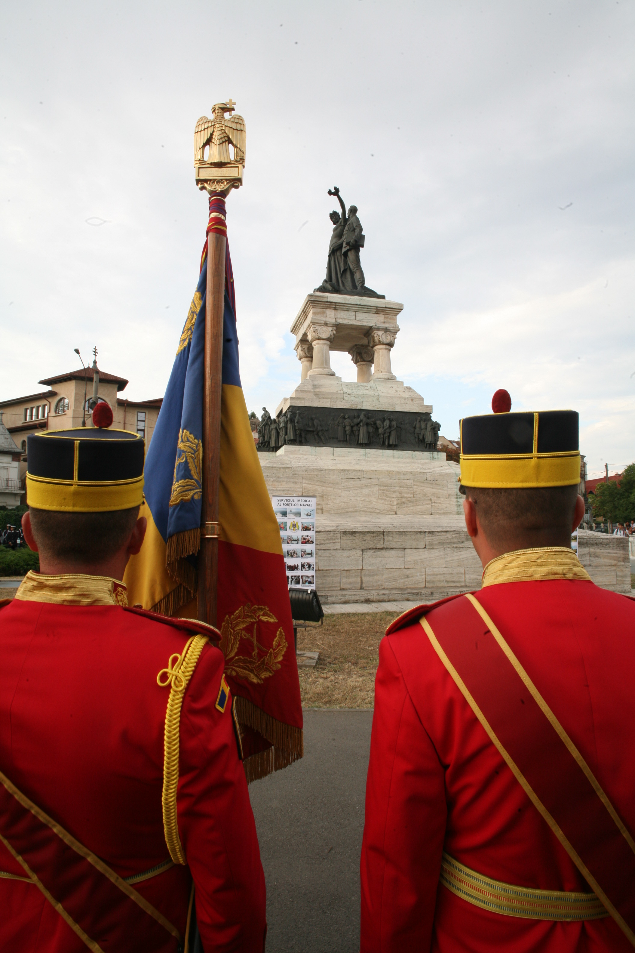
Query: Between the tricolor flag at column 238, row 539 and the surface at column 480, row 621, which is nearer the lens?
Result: The surface at column 480, row 621.
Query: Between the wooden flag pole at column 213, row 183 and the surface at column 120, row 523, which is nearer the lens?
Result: The surface at column 120, row 523.
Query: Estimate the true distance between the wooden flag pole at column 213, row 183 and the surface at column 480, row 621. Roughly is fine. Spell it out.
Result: Eighty-nine centimetres.
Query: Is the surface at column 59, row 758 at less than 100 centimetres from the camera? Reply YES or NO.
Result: YES.
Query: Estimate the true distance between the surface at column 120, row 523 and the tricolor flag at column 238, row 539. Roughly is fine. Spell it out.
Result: Forty-two centimetres.
